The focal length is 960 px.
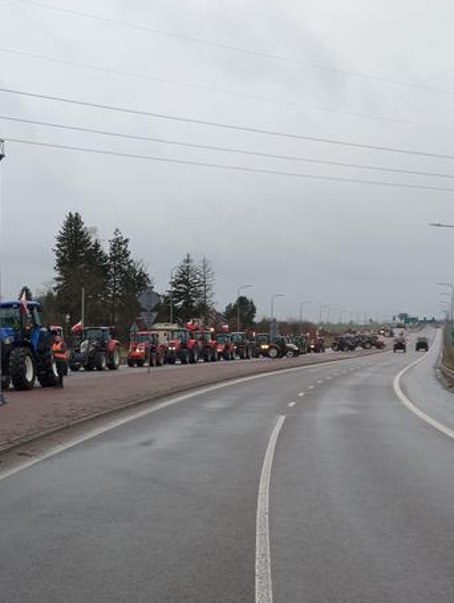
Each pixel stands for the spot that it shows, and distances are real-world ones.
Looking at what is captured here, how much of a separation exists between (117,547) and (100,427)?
1077 cm

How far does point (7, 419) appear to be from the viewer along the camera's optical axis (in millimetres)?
17974

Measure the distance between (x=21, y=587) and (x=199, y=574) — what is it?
1.26 meters

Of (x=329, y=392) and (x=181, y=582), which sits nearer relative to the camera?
(x=181, y=582)

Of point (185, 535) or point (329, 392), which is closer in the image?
point (185, 535)

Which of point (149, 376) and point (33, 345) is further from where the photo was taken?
point (149, 376)

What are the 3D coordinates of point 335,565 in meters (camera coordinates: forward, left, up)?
(7.01, -0.80, -1.95)

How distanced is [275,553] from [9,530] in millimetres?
2325

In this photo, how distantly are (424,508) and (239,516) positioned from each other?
6.43 ft

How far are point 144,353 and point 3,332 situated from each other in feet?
90.0

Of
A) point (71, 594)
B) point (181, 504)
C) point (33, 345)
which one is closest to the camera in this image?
point (71, 594)

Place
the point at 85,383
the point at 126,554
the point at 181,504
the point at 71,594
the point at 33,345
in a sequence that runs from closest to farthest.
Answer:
1. the point at 71,594
2. the point at 126,554
3. the point at 181,504
4. the point at 33,345
5. the point at 85,383

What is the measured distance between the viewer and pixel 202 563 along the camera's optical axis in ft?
22.7

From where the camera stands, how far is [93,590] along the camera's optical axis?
239 inches

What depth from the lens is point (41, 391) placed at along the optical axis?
2682 cm

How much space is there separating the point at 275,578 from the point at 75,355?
41115 millimetres

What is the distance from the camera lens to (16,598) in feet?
19.2

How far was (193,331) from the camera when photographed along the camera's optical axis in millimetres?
66618

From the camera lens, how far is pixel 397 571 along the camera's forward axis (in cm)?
681

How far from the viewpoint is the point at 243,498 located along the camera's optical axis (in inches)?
391

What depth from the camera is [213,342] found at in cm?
6892

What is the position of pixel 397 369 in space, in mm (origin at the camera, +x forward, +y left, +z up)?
(57631, -10046, -4112)

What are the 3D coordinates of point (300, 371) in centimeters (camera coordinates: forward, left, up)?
(5205, -395, -380)
